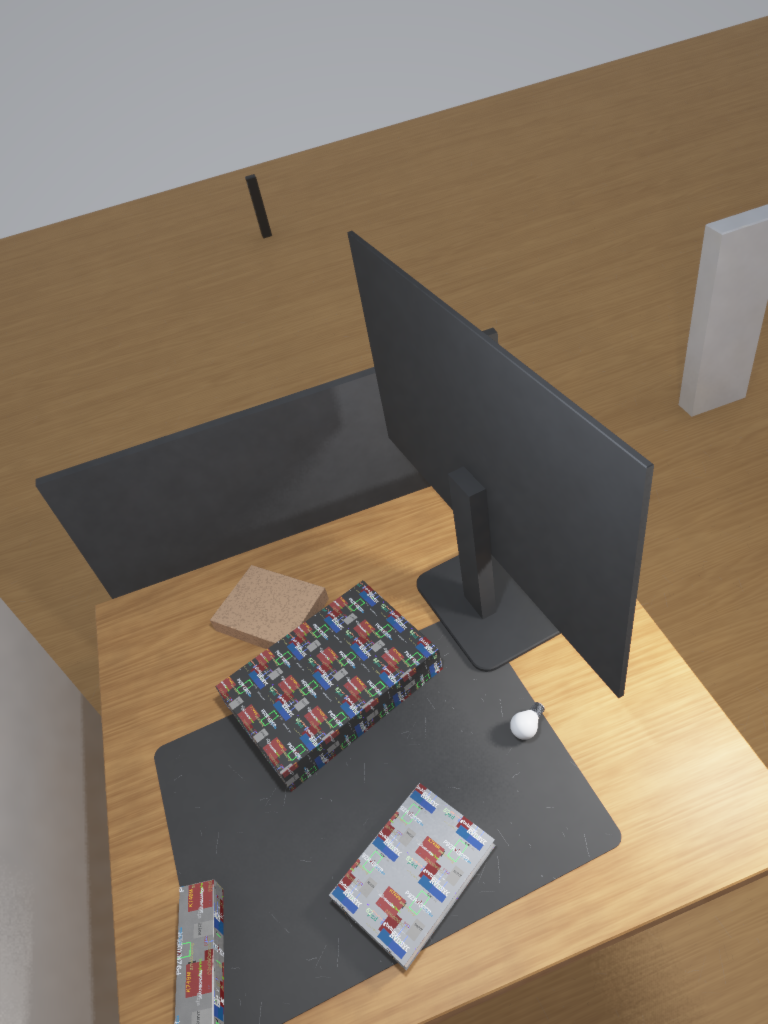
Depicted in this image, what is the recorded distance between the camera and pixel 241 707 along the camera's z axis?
106.5 cm

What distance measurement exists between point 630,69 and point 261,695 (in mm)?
5364

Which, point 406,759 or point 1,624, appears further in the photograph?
point 1,624

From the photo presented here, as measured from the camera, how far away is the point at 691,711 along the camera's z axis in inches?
39.85

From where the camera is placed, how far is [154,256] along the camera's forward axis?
4.081 m

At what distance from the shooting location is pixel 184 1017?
817 millimetres

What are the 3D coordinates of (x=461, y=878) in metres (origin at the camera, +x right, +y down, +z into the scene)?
(0.093, 0.439, 0.889)

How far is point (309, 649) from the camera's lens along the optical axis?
1117 mm

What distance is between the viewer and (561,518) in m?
0.810

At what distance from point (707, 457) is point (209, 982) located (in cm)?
206.3

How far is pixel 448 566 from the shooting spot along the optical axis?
4.082ft

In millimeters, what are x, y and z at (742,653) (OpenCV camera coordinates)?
(895, 353, 1854)

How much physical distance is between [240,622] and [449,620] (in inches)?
13.32

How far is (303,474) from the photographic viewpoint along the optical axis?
1.443 m

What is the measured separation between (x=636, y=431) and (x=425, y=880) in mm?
1913

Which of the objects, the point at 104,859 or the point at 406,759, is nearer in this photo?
the point at 406,759

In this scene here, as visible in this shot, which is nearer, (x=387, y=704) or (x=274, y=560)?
(x=387, y=704)
